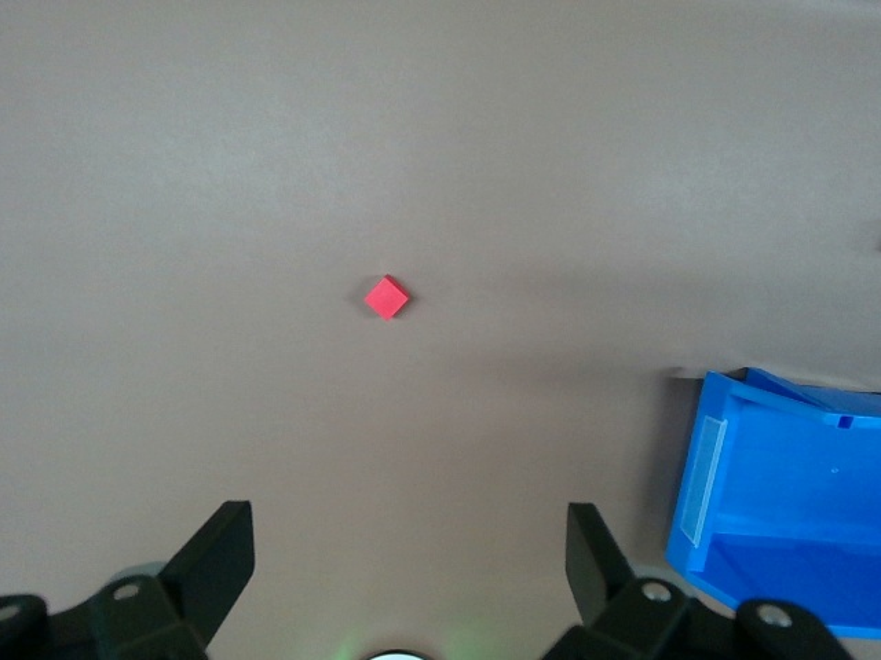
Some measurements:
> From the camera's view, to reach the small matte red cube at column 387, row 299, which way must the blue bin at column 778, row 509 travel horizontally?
left
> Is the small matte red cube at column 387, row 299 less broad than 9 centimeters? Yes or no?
yes
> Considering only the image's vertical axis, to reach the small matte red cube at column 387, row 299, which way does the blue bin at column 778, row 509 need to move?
up
